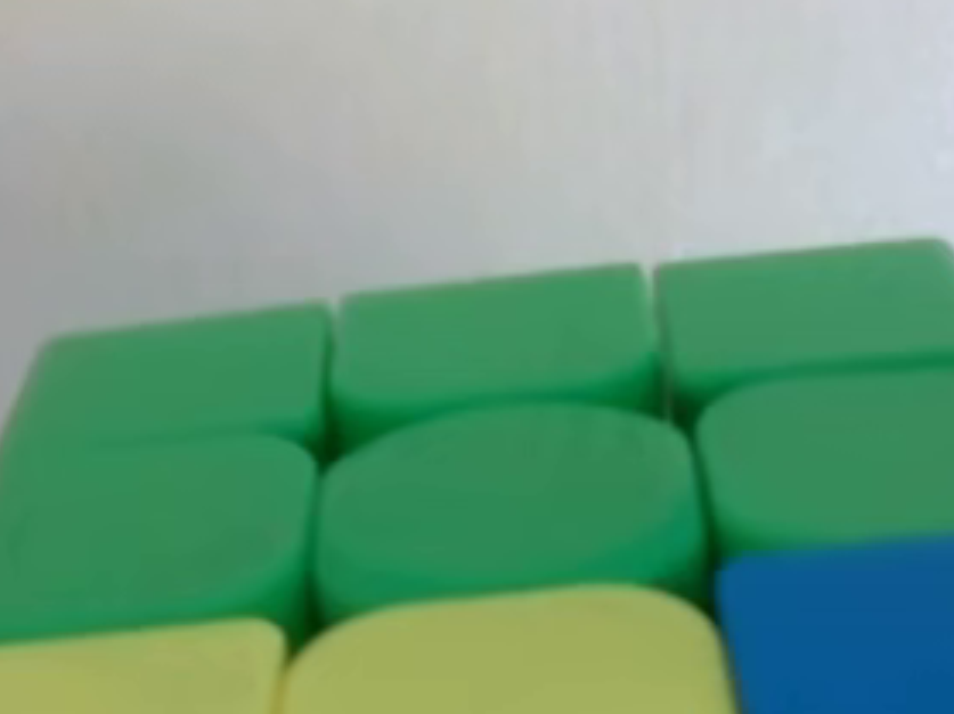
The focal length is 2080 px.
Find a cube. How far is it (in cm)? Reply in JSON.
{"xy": [425, 350], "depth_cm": 11.9}
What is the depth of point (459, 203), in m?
0.412
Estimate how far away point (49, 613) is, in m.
0.096
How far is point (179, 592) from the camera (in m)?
0.096
